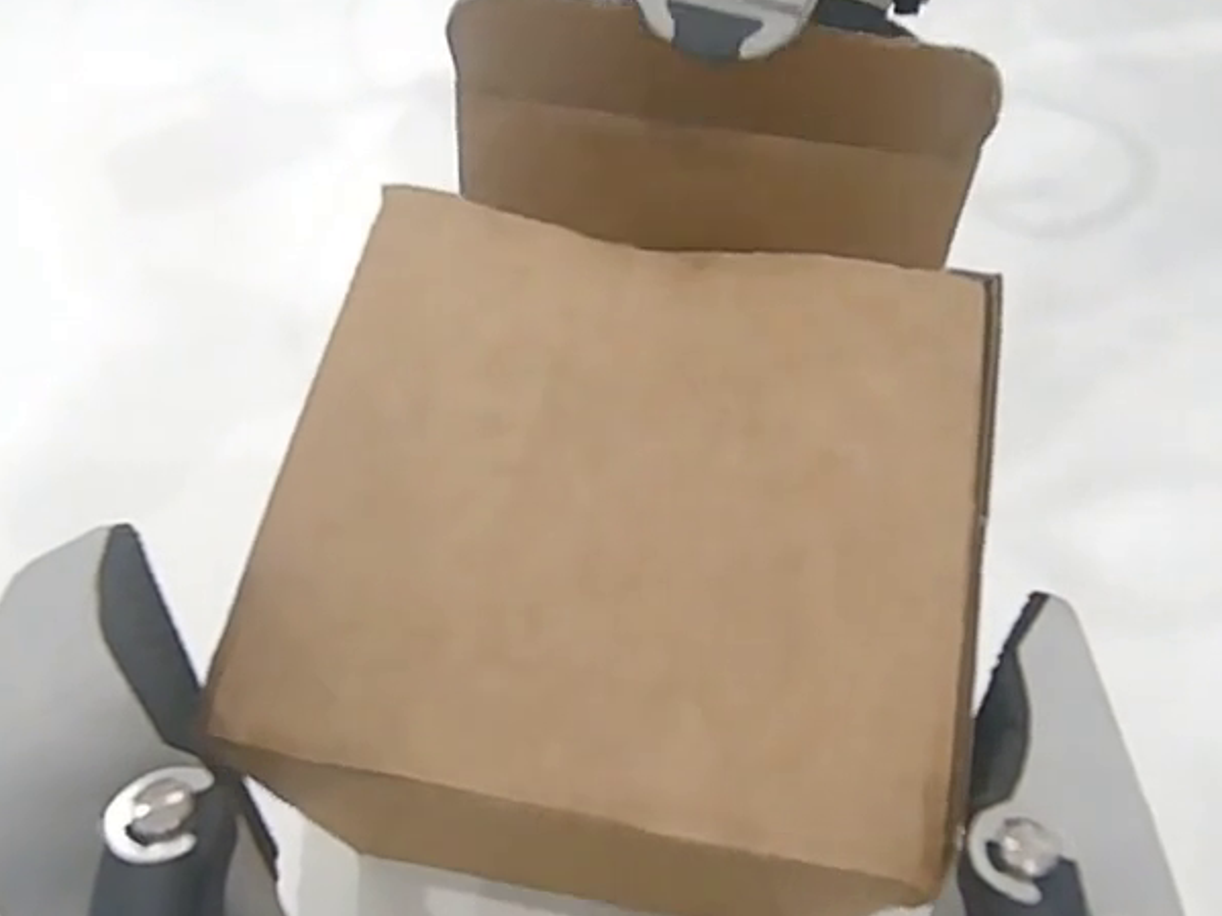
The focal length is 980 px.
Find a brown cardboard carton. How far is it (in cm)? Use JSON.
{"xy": [613, 592], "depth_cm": 10.4}
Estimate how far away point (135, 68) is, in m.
0.299
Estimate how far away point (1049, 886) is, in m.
0.085
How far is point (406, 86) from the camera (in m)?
0.296
